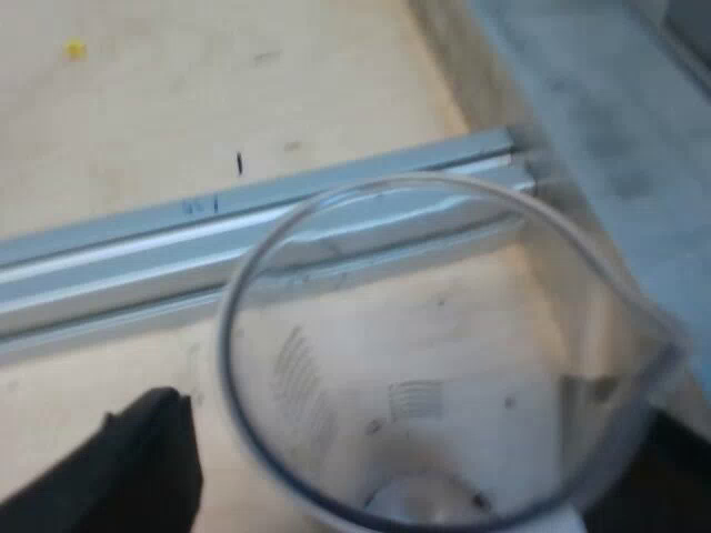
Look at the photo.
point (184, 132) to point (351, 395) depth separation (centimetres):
7.5
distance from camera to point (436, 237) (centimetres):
21.7
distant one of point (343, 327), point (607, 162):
point (343, 327)
